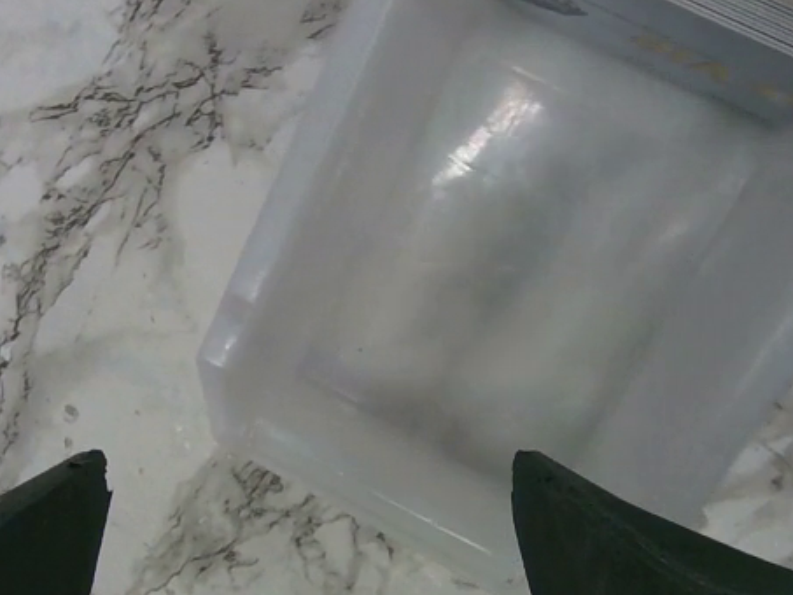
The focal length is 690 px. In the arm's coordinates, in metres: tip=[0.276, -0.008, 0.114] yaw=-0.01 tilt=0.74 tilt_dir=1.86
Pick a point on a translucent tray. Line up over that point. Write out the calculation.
Translucent tray: pixel (435, 480)
Going straight down, the gripper lands at: (393, 388)
Offset right in the image: about 0.014 m
Offset up in the image: about -0.034 m
Image right, in the arm's axes = (cos(yaw), sin(yaw)) = (cos(-0.01), sin(-0.01)) = (1.000, -0.010)
Image up, in the arm's axes = (-sin(yaw), cos(yaw)) = (0.010, 1.000)
Move = offset right * image right + offset up * image up = 0.014 * (1.000, -0.010) + (-0.034) * (0.010, 1.000) = (0.014, -0.034) m
New position = tip + move = (0.276, -0.008) + (0.014, -0.034) = (0.290, -0.042) m
Distance to move = sqrt(0.014^2 + (-0.034)^2) = 0.037 m
Lined up already (within 0.02 m)? 0.037 >= 0.02, so no
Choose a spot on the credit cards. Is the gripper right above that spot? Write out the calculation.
Credit cards: pixel (680, 42)
Going straight down, the gripper lands at: (393, 388)
Offset right in the image: about 0.081 m
Offset up in the image: about 0.098 m
Image right, in the arm's axes = (cos(yaw), sin(yaw)) = (cos(-0.01), sin(-0.01)) = (1.000, -0.010)
Image up, in the arm's axes = (-sin(yaw), cos(yaw)) = (0.010, 1.000)
Move = offset right * image right + offset up * image up = 0.081 * (1.000, -0.010) + 0.098 * (0.010, 1.000) = (0.082, 0.097) m
New position = tip + move = (0.276, -0.008) + (0.082, 0.097) = (0.358, 0.089) m
Distance to move = sqrt(0.082^2 + 0.097^2) = 0.127 m
Lined up (within 0.02 m)? 0.127 >= 0.02, so no
